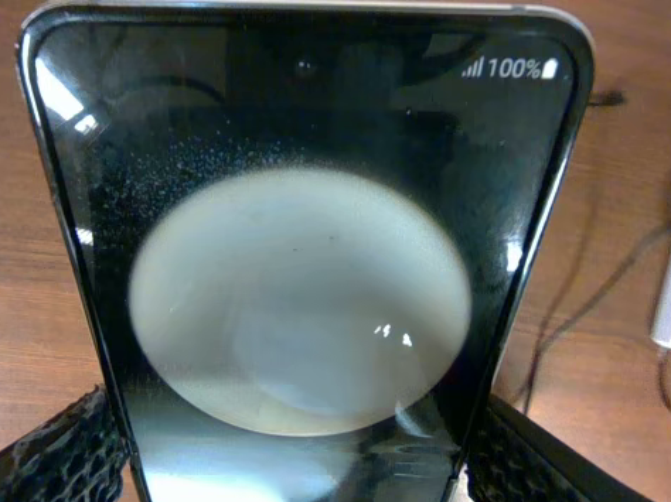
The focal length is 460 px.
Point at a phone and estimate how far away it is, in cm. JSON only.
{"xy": [306, 150], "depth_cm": 6.0}
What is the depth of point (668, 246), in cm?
49.8
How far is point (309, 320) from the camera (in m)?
0.073
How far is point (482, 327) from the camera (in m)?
0.073
